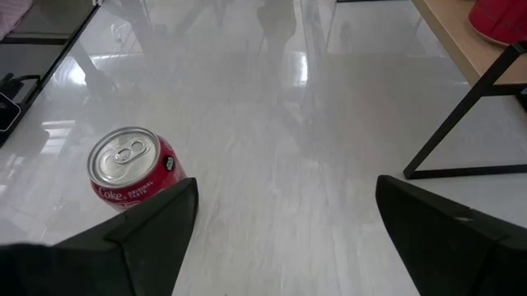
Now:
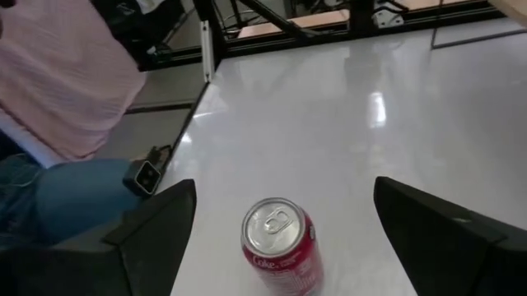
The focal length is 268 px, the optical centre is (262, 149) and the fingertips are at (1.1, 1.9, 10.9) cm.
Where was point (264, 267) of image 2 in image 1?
[111, 199]
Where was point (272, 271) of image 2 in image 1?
[120, 203]
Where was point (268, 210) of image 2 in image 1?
[122, 141]
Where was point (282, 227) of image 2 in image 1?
[135, 157]
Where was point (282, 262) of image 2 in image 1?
[131, 193]
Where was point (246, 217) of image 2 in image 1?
[96, 148]
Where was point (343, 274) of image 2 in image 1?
[220, 209]
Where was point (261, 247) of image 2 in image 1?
[108, 177]
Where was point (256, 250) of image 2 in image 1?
[102, 181]
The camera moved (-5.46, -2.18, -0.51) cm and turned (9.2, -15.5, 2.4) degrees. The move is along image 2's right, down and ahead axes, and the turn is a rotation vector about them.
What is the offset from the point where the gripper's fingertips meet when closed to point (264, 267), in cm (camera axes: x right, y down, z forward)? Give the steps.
In image 1: (111, 199)
Lens distortion: small
Without the rotation = (111, 199) rotated by (-9.2, 15.5, -2.4) degrees = (194, 242)
Shift in x = 194 - 264 = -70 px
Pixels from centre = 194 - 262 = -68 px
Depth = (focal length * move right - pixels from centre * move ahead) / shift = (268 * (-5.46) - (-68) * (-0.51)) / (-70) = (-1463.28 - 34.68) / (-70) = -1497.96 / (-70) = 21.4 cm
Right of the camera = (x - centre x) * depth / focal length = (264 - 262) * 21.4 / 268 = 0.2 cm
Down from the camera = (y - centre y) * depth / focal length = (267 - 149) * 21.4 / 268 = 9.4 cm
Offset = (right, down, depth) - fingertips = (0.2, 9.4, 21.4) - (1.1, 1.9, 10.9) = (-0.9, 7.5, 10.5) cm
Between the fingers? no
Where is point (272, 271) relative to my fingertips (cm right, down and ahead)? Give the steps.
In image 1: (120, 203)
Lens distortion: small
Without the rotation = (120, 203) rotated by (-9.2, 15.5, -2.4) degrees = (202, 246)
Shift in x = 202 - 272 = -70 px
Pixels from centre = 202 - 262 = -60 px
Depth = (focal length * move right - pixels from centre * move ahead) / shift = (268 * (-5.46) - (-60) * (-0.51)) / (-70) = (-1463.28 - 30.6) / (-70) = -1493.88 / (-70) = 21.3 cm
Right of the camera = (x - centre x) * depth / focal length = (272 - 262) * 21.3 / 268 = 0.8 cm
Down from the camera = (y - centre y) * depth / focal length = (271 - 149) * 21.3 / 268 = 9.7 cm
Offset = (right, down, depth) - fingertips = (0.8, 9.7, 21.3) - (1.1, 1.9, 10.9) = (-0.3, 7.8, 10.4) cm
Between the fingers? no
